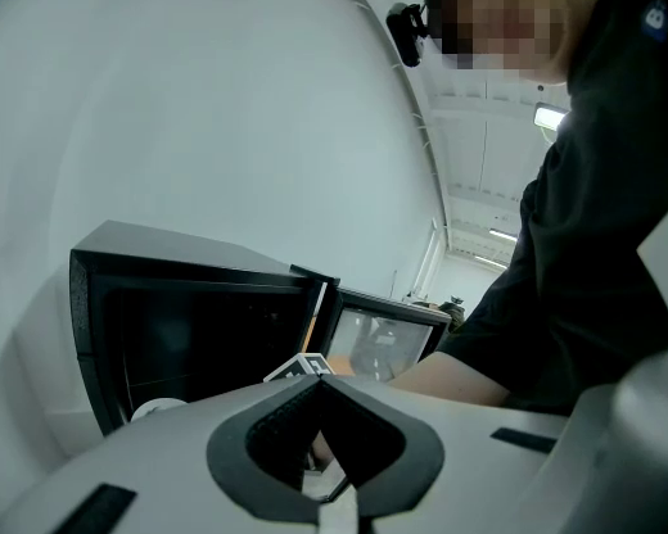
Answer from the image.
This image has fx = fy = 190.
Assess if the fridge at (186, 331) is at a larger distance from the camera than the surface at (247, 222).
no
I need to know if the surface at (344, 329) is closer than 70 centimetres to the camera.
yes
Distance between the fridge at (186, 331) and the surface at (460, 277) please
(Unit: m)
roughly 5.648 metres
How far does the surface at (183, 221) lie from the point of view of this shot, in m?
roughly 0.596 metres
